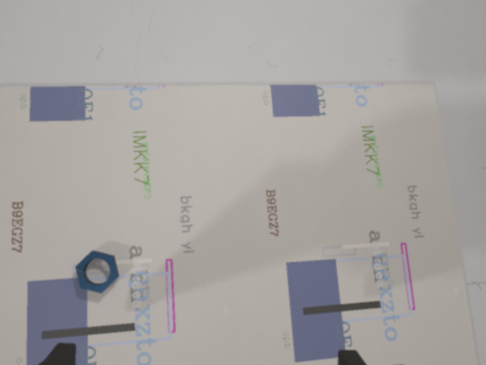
1. How would the gripper need to translate, in its own coordinates, for its tips to touch the book?
0.005 m to the left, 0.029 m up, 0.036 m forward
2. From the tips of the fingers, how far is it to the nut?
approx. 0.050 m
3. Along the approach direction, how far must the gripper still advance to reach the surface at column 34, row 259?
approx. 0.026 m
